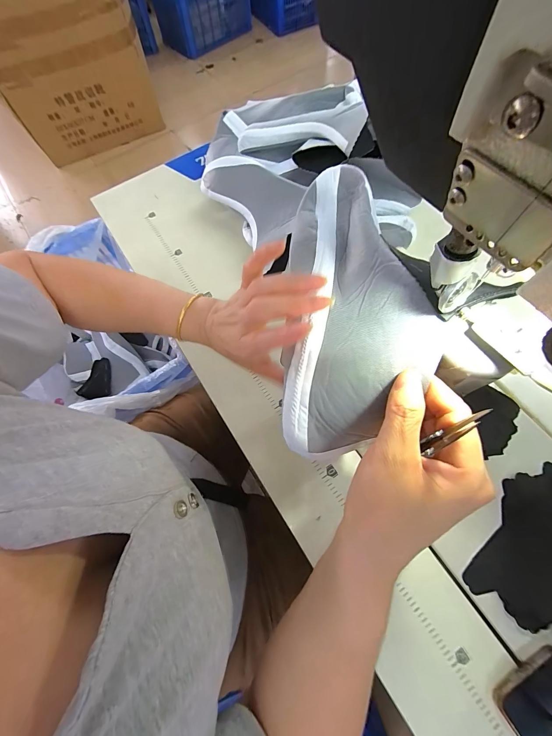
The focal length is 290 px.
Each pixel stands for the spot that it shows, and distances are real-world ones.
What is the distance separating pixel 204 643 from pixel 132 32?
2.308m

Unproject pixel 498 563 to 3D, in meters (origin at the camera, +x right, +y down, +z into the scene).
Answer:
(0.221, 0.195, 0.288)

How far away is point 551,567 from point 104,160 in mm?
2468

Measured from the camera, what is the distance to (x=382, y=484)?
6.49 inches

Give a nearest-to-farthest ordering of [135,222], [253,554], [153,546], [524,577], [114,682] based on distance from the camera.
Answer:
[114,682]
[153,546]
[524,577]
[253,554]
[135,222]

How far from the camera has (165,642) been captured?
0.163 m

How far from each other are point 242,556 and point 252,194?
1.623 feet

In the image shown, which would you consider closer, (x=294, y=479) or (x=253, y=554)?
(x=294, y=479)

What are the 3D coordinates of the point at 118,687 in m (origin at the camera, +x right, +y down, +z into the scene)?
(-0.077, 0.156, 0.141)

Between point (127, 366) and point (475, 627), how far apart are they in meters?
0.746

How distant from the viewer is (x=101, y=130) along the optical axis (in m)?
1.658

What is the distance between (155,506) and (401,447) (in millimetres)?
162

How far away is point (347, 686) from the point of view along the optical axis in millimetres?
190

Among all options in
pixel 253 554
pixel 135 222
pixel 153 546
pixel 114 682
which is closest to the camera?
pixel 114 682

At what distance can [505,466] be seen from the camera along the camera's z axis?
0.315 meters

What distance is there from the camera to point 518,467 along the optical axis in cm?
31.2

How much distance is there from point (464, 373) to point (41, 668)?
0.273 meters

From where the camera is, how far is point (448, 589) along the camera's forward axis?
0.972 ft

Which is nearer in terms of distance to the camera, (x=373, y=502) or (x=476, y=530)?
(x=373, y=502)

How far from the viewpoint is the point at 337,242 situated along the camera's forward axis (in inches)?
9.98

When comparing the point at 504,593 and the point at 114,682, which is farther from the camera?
the point at 504,593

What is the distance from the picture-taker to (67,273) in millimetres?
310

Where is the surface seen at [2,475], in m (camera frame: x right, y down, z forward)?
(-0.151, 0.060, 0.160)
